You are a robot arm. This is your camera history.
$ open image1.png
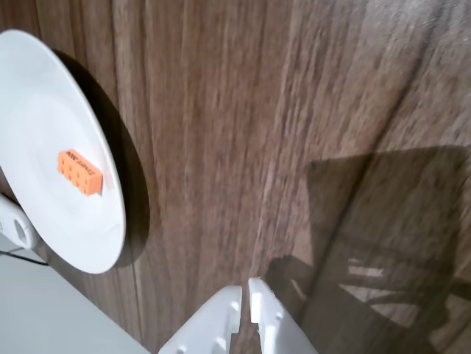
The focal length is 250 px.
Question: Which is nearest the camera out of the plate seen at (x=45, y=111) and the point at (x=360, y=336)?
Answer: The point at (x=360, y=336).

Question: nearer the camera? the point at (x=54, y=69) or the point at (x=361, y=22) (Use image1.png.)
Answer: The point at (x=361, y=22).

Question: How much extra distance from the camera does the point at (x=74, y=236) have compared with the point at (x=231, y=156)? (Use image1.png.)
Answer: 114 mm.

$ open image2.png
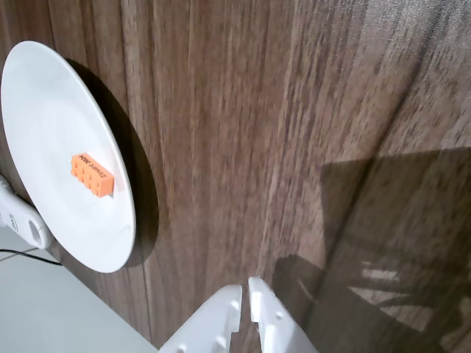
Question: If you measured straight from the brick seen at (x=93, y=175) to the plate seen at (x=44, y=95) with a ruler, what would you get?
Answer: 84 mm.

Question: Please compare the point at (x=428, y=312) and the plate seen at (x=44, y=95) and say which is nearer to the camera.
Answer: The point at (x=428, y=312).

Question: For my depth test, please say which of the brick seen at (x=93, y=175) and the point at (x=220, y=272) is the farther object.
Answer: The brick seen at (x=93, y=175).

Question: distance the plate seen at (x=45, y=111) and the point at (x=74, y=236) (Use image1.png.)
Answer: 112 mm.

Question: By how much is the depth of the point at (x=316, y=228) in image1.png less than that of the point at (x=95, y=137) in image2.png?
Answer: 75 mm.

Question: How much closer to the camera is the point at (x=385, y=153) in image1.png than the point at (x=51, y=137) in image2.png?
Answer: 151 mm.

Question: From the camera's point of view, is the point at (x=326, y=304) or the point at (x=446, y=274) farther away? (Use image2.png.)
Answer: The point at (x=326, y=304).

